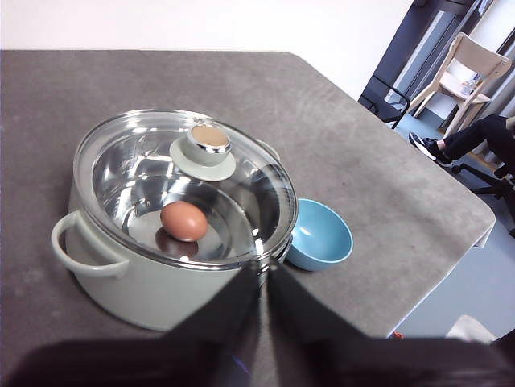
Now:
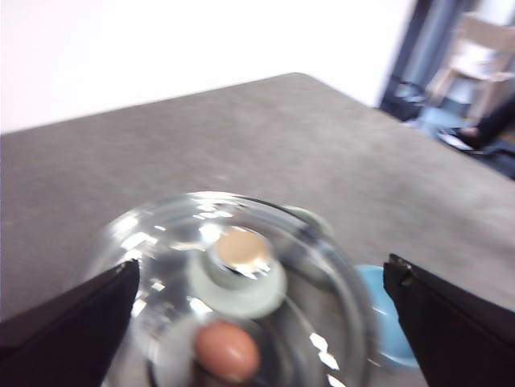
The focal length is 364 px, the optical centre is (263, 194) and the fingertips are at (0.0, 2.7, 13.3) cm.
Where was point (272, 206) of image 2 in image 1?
[239, 132]
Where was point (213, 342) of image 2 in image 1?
[177, 213]
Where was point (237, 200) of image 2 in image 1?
[213, 121]
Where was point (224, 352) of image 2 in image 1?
[183, 221]
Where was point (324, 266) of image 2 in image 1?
[265, 171]
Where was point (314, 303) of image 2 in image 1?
[253, 203]
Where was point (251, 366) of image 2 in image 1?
[201, 234]
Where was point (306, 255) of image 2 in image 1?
[255, 169]
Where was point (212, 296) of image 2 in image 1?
[183, 165]
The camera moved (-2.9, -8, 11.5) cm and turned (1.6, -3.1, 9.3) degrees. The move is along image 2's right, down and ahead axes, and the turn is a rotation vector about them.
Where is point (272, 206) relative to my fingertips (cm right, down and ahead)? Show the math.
Same point in image 1: (239, 132)
Lens distortion: small
With the camera's turn undone = (239, 132) rotated by (-1.6, 3.1, -9.3) degrees = (250, 146)
Parallax in y = 146 - 206 = -60 px
Pixels from centre = 146 - 194 = -48 px
Depth = (focal length * move down - pixels from centre * move ahead) / parallax = (364 * (-8) - (-48) * 11.5) / (-60) = (-2912 - (-552)) / (-60) = -2360 / (-60) = 39.3 cm
Right of the camera = (x - centre x) * depth / focal length = (272 - 263) * 39.3 / 364 = 1.0 cm
Down from the camera = (y - centre y) * depth / focal length = (206 - 194) * 39.3 / 364 = 1.3 cm
Offset = (right, down, depth) - fingertips = (1.0, 1.3, 39.3) - (0.0, 2.7, 13.3) = (1.0, -1.4, 26.0) cm
If I closed now, would that point be between the fingertips? no
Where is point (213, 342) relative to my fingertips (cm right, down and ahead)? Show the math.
Same point in image 1: (177, 213)
Lens distortion: small
With the camera's turn undone = (177, 213) rotated by (-1.6, 3.1, -9.3) degrees = (202, 235)
Parallax in y = 235 - 342 = -107 px
Pixels from centre = 235 - 194 = 41 px
Depth = (focal length * move down - pixels from centre * move ahead) / parallax = (364 * (-8) - 41 * 11.5) / (-107) = (-2912 - 471.5) / (-107) = -3383.5 / (-107) = 31.6 cm
Right of the camera = (x - centre x) * depth / focal length = (213 - 263) * 31.6 / 364 = -4.3 cm
Down from the camera = (y - centre y) * depth / focal length = (342 - 194) * 31.6 / 364 = 12.8 cm
Offset = (right, down, depth) - fingertips = (-4.3, 12.8, 31.6) - (0.0, 2.7, 13.3) = (-4.3, 10.1, 18.3) cm
If I closed now, would that point be between the fingertips? no
